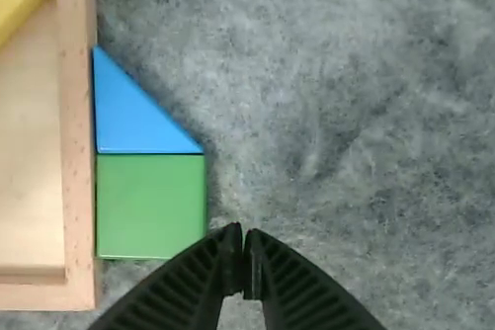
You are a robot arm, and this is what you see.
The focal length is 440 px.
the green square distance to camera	148 millimetres
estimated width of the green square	36 millimetres
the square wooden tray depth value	158 millimetres
